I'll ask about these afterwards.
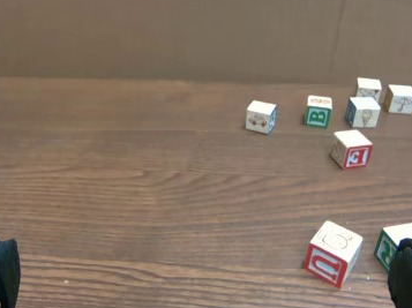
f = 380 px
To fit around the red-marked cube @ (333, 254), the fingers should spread 3.5 centimeters.
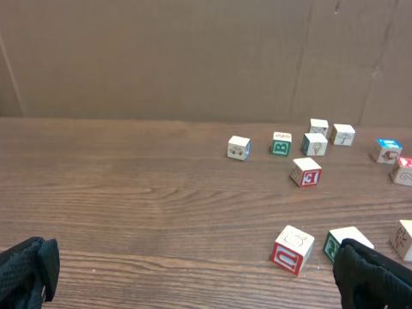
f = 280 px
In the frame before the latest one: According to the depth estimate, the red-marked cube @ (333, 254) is 27.1 centimeters from the camera.
